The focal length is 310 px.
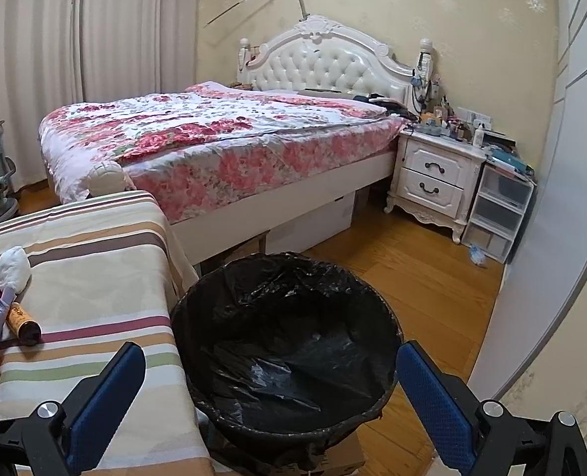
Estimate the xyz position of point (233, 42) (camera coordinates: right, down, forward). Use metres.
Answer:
(-0.589, -2.109, 2.744)

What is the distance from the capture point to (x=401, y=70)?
71.43 inches

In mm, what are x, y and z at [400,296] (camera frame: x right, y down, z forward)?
(459, 244, 1231)

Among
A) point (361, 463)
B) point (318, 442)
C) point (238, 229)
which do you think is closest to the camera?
point (318, 442)

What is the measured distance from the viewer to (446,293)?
4.137 ft

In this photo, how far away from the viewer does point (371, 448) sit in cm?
67.0

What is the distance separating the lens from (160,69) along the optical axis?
8.497 ft

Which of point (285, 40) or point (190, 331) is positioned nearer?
point (190, 331)

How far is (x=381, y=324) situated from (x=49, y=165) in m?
1.26

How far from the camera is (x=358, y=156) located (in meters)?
1.44

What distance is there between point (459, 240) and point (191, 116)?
1.57m

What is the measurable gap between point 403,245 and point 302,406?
1.41 m

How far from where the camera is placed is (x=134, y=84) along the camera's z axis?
2457 millimetres

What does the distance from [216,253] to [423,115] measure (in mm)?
1642

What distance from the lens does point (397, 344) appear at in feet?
1.02

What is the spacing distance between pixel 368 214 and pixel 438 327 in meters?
0.94

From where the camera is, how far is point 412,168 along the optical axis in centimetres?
169.2

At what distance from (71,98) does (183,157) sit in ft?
7.75

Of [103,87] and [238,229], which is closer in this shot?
[238,229]

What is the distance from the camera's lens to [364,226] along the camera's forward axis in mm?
1738

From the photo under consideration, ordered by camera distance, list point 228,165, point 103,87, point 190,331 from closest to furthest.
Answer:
1. point 190,331
2. point 228,165
3. point 103,87

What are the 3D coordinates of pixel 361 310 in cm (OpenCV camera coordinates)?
(9.2, 9.5, 39.2)

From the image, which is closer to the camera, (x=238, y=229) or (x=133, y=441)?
(x=133, y=441)
